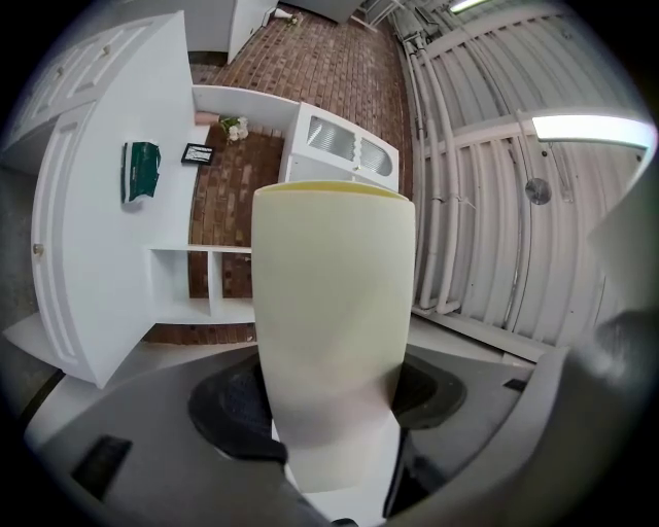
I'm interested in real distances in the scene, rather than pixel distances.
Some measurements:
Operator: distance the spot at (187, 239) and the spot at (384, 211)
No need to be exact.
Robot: 0.95 m
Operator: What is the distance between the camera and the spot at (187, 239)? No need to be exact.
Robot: 0.63 m
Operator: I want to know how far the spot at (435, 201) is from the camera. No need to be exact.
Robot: 1.21 m
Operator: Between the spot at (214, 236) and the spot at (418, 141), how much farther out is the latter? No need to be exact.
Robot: 0.63 m
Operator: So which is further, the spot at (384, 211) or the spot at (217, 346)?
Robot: the spot at (217, 346)
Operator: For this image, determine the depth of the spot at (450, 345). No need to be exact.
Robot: 1.03 m
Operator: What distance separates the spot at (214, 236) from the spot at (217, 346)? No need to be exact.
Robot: 0.67 m
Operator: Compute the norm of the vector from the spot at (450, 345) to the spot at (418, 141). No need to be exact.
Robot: 2.12 m
